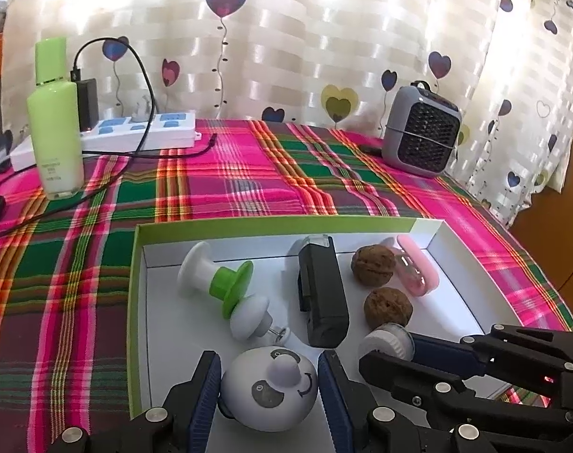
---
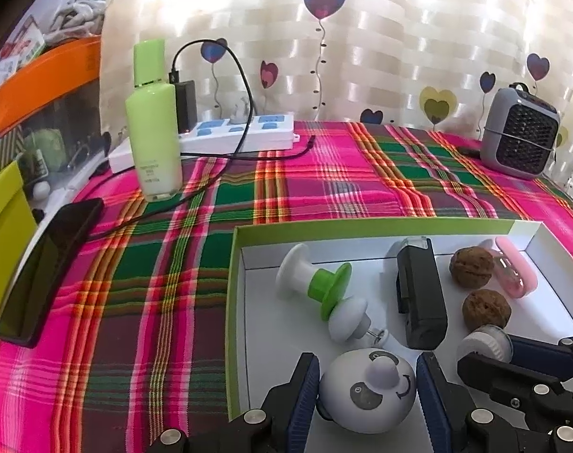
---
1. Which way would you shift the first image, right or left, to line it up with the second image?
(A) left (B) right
B
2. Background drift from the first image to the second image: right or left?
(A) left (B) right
B
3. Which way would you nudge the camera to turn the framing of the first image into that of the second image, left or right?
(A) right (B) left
B
